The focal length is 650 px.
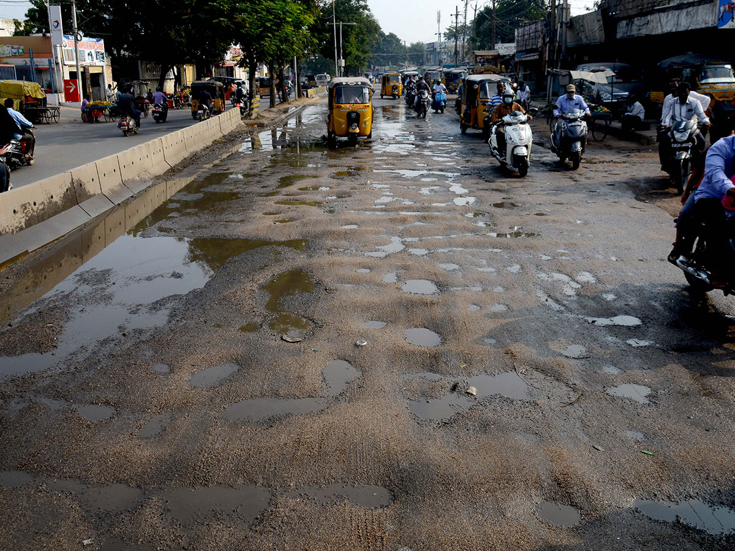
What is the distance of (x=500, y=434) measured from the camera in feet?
12.8

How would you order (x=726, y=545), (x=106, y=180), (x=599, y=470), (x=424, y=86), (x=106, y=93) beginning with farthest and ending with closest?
1. (x=106, y=93)
2. (x=424, y=86)
3. (x=106, y=180)
4. (x=599, y=470)
5. (x=726, y=545)

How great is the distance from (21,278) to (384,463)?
17.7 feet

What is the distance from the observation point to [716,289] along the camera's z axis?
6.36 metres

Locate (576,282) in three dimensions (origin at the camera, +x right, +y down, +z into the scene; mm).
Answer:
(2165, 73, 6711)

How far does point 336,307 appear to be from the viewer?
6.06 meters

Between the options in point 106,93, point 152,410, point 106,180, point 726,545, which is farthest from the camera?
point 106,93

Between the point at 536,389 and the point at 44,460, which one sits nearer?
the point at 44,460

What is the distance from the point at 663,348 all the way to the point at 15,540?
453 cm

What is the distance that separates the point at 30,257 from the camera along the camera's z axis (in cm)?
802

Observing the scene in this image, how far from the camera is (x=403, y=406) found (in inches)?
168

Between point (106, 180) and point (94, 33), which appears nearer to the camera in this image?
point (106, 180)

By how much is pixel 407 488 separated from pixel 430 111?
33.9 m

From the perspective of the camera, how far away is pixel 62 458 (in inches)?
145

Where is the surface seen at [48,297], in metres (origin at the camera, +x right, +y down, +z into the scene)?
(-3.24, 0.23, 6.56)

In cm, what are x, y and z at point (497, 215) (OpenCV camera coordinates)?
(199, -91, 988)

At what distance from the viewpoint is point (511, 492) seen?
3354mm

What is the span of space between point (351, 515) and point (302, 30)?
118ft

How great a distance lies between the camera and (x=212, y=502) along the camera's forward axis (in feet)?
10.8

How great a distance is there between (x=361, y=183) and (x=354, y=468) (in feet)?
31.7

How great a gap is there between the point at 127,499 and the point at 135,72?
190 feet

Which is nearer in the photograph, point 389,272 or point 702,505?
point 702,505

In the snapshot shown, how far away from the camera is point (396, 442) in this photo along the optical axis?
3814mm
